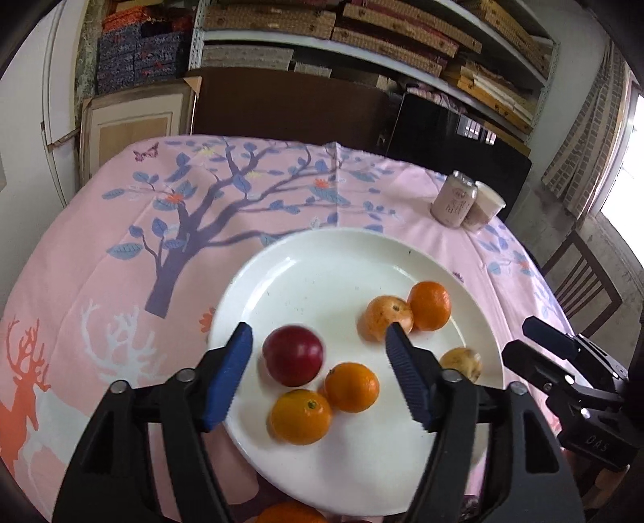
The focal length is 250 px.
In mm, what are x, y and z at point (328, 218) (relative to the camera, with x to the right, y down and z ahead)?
(14, -63, 330)

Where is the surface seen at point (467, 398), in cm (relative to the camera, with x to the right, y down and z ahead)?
(4.6, 4.2, 5.8)

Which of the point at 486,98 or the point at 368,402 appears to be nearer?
the point at 368,402

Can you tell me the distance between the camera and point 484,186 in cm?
39.2

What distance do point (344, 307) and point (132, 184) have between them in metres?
0.358

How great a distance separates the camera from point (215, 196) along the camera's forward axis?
30.3 centimetres

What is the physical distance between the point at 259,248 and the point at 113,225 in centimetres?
19.5

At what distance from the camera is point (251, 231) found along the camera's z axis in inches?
10.67

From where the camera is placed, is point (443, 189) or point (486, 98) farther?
point (486, 98)

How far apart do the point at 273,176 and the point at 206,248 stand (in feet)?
0.632

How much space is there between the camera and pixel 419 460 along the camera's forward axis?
133mm

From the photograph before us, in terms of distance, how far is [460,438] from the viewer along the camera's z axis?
4.4cm

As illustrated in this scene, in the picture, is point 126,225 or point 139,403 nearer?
point 139,403

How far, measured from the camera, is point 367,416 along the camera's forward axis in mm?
158

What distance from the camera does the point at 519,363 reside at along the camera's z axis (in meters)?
0.101

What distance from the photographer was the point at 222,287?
8.44 inches

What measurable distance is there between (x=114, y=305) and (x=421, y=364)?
0.777 ft

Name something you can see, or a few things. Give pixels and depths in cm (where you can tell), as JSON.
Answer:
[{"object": "wooden chair", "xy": [584, 282]}, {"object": "counter", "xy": [101, 258]}, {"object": "red plum", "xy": [293, 355], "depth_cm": 13.5}, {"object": "white plate", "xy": [322, 258], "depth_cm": 24.2}]
